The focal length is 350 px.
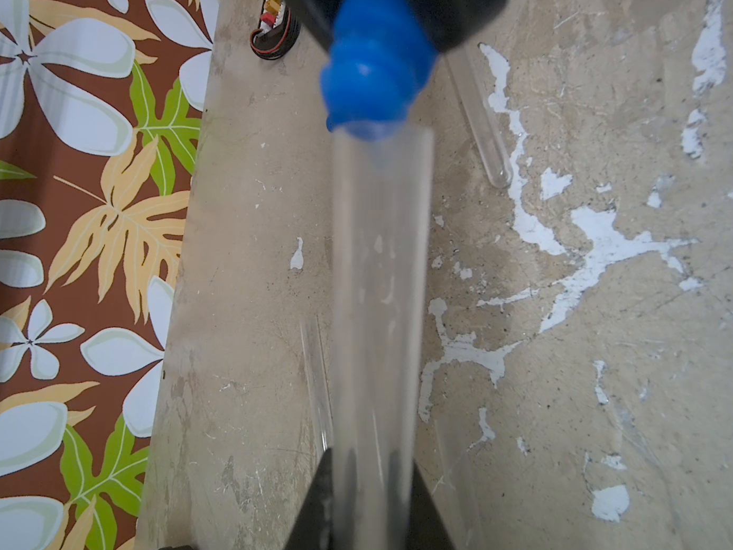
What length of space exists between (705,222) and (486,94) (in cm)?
13.2

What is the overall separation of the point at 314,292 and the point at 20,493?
0.476 meters

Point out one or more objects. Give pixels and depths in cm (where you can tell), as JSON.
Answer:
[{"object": "clear tube", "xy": [379, 286]}, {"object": "stopper", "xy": [373, 71], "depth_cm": 4.8}]

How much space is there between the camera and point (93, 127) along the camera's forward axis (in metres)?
0.504

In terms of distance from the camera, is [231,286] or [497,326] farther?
[231,286]

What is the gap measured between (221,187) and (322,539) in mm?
494

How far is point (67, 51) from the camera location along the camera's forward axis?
0.484 m

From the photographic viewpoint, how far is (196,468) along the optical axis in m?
0.419

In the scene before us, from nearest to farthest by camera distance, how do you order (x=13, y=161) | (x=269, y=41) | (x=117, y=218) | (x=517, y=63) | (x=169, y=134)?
1. (x=517, y=63)
2. (x=269, y=41)
3. (x=13, y=161)
4. (x=117, y=218)
5. (x=169, y=134)

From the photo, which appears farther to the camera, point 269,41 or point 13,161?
point 13,161

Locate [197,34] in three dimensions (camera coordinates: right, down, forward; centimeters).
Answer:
(-29.3, -38.9, 60.9)

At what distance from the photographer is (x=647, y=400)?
15.1cm

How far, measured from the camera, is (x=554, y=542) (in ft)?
0.546

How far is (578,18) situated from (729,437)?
0.197 metres

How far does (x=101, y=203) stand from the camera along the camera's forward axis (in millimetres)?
510

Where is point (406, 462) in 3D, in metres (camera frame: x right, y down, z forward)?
(0.008, 0.033, 0.068)

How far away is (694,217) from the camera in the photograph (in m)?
0.148

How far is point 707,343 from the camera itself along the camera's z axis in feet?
0.461
